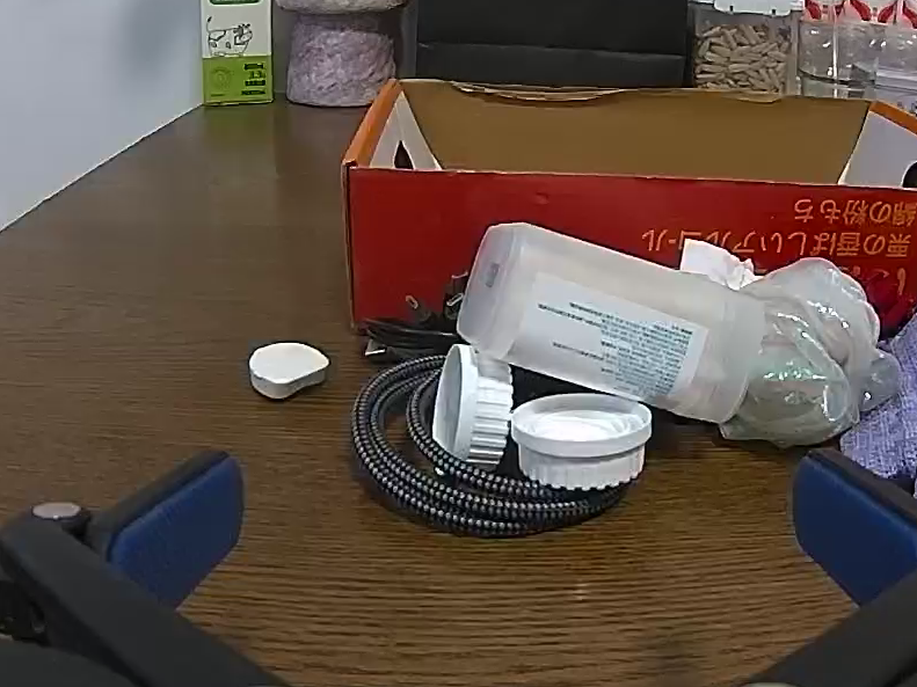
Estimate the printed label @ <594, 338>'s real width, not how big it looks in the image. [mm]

27 millimetres wide.

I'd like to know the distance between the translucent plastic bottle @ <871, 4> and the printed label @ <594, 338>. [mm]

Close to 756 millimetres.

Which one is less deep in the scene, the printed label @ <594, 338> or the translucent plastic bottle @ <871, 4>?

The printed label is nearer the lens.

